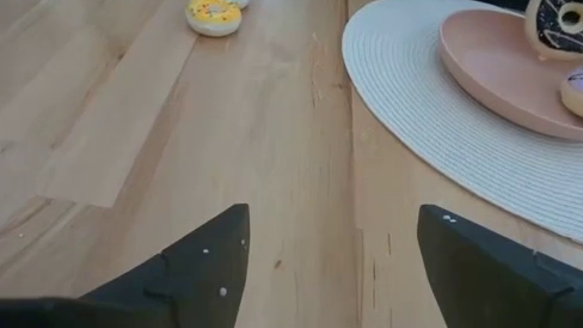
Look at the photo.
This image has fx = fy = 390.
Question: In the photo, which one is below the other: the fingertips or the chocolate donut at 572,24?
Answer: In the photo, the fingertips are below the chocolate donut at 572,24.

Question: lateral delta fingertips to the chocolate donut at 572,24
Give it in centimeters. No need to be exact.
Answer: It comes to 24 cm right.

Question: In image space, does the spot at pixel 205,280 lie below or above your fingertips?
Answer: In the image, the spot at pixel 205,280 is below the fingertips.

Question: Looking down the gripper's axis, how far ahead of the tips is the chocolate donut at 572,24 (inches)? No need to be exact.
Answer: Estimated 11 in.

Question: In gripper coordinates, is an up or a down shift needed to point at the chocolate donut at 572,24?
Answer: Move up.

